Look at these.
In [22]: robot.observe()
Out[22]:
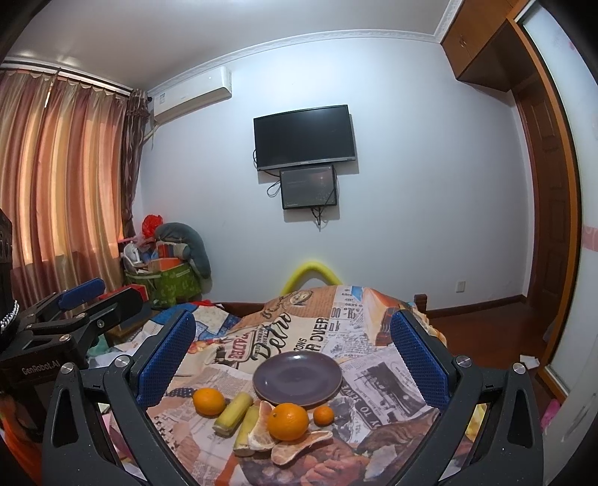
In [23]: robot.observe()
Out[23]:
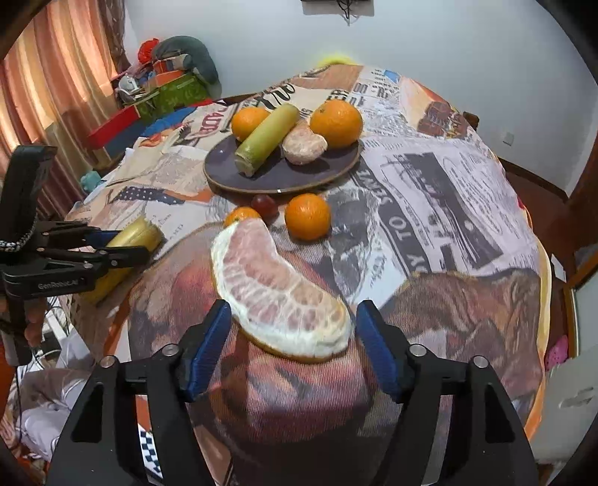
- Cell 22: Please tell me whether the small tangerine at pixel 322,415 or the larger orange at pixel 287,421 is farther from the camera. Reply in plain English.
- Checking the small tangerine at pixel 322,415 against the larger orange at pixel 287,421, the farther from the camera turns out to be the small tangerine.
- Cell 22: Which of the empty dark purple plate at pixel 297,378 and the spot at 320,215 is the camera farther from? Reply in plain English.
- Measured from the camera, the farther of the empty dark purple plate at pixel 297,378 and the spot at 320,215 is the spot at 320,215.
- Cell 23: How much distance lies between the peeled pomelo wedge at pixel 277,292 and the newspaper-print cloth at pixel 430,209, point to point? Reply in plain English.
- The distance from the peeled pomelo wedge at pixel 277,292 to the newspaper-print cloth at pixel 430,209 is 0.17m.
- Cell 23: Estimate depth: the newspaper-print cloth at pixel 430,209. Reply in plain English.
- The newspaper-print cloth at pixel 430,209 sits 0.20m from the camera.
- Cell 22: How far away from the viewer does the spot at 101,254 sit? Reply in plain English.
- Measured from the camera, the spot at 101,254 is 1.41m away.
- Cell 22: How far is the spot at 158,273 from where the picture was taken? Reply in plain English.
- Looking through the camera, the spot at 158,273 is about 1.55m away.
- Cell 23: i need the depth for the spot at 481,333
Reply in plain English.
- The range from the camera to the spot at 481,333 is 0.13m.
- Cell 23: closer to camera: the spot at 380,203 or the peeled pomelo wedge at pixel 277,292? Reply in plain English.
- Of the spot at 380,203 and the peeled pomelo wedge at pixel 277,292, the camera is closer to the peeled pomelo wedge at pixel 277,292.
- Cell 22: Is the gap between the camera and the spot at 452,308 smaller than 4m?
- yep
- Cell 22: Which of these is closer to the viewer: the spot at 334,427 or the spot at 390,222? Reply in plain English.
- Between the spot at 390,222 and the spot at 334,427, the nearer to the camera turns out to be the spot at 334,427.
